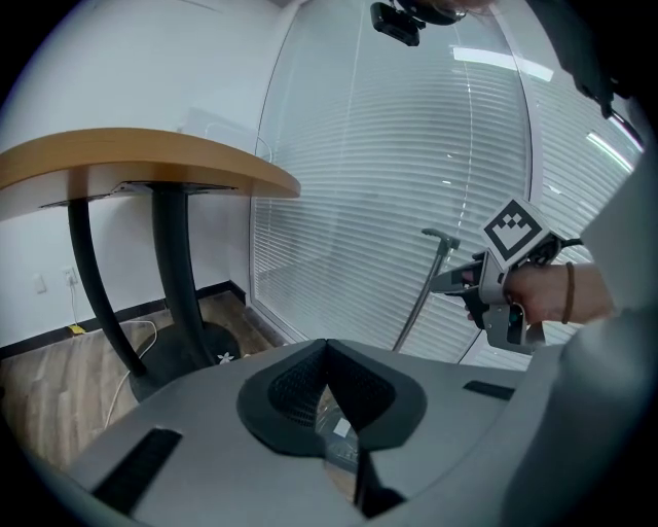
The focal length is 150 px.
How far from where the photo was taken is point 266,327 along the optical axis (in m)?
0.80

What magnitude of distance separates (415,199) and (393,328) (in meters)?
0.39

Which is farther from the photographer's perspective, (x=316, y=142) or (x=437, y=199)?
(x=316, y=142)

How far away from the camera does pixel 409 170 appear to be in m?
0.34

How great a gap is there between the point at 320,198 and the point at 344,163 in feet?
0.47

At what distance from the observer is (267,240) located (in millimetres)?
729

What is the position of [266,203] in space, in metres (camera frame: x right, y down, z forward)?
(-0.292, -0.297, 0.683)

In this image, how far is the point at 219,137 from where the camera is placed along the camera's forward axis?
55.0 cm

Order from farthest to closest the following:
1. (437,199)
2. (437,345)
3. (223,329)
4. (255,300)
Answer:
(255,300) > (223,329) > (437,345) > (437,199)

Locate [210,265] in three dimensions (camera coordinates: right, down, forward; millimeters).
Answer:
(-761, -3, 862)

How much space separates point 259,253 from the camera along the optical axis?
79.3 cm

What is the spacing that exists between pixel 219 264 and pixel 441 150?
121.5cm

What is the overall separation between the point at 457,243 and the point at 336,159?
430 mm

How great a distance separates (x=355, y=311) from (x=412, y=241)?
29.8 cm

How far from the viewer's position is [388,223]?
0.41m

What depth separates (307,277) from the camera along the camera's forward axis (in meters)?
0.62

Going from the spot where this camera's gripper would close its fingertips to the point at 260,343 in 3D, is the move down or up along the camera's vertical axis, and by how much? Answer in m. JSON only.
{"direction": "down", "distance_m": 0.338}

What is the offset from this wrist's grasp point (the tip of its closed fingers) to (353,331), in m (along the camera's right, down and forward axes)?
(0.085, 0.194, 0.437)

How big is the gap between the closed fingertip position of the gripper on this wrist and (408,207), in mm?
384

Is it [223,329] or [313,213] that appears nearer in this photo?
[313,213]

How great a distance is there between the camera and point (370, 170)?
397 millimetres

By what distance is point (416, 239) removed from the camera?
36.8cm

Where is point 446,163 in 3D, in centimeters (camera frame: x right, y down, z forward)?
(28.8, -24.9, 28.1)

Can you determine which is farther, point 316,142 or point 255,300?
point 255,300

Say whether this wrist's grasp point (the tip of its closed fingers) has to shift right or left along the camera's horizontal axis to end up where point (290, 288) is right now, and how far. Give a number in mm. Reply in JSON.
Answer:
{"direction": "left", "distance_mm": 183}

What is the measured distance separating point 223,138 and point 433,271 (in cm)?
103.3

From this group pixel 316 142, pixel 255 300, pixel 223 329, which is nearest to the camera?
pixel 316 142
